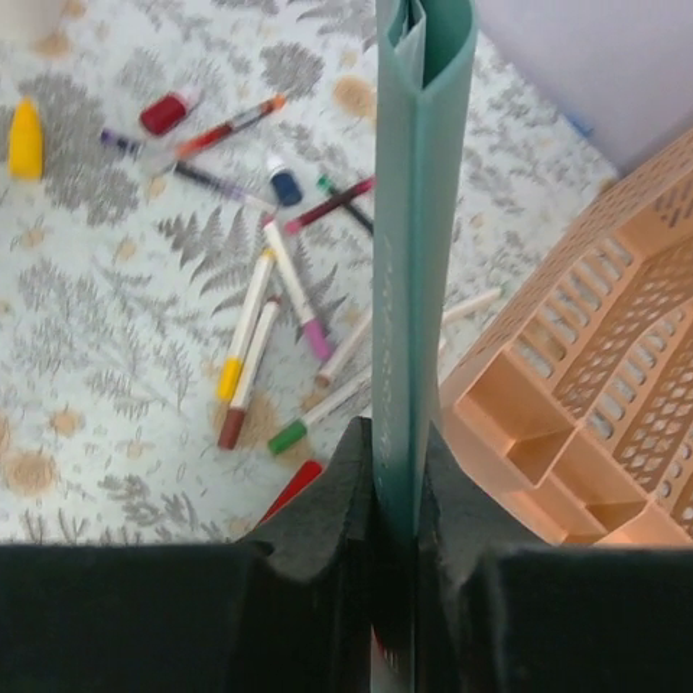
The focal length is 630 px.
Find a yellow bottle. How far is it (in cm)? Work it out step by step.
Position in the image: (26, 123)
Edges: (25, 98), (25, 178)
Apparent span = 178 - 98 = 80 px
True span: about 5.9 cm
Distance from the camera = focal length * true span / apparent span = 630 * 5.9 / 80 = 46.5 cm
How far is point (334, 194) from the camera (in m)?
0.531
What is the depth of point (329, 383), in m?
0.492
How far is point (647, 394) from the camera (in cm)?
59.7
